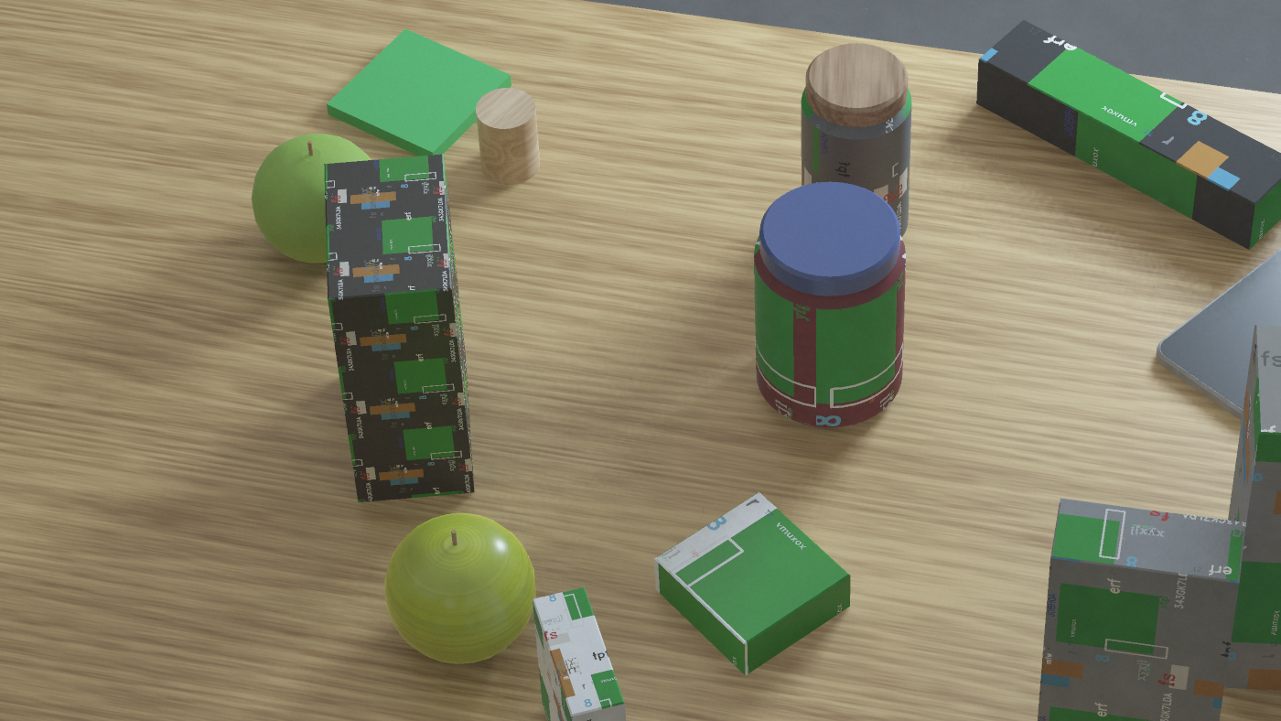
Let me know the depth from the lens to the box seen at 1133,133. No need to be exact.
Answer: Roughly 2.0 metres.
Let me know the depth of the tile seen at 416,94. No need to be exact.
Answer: Roughly 2.1 metres.
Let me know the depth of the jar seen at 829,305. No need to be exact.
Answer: Roughly 1.8 metres.
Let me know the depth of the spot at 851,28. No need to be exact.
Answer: Roughly 3.5 metres.
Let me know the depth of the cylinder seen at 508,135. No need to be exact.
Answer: Roughly 2.0 metres.
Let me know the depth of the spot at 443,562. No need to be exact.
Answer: Roughly 1.8 metres.
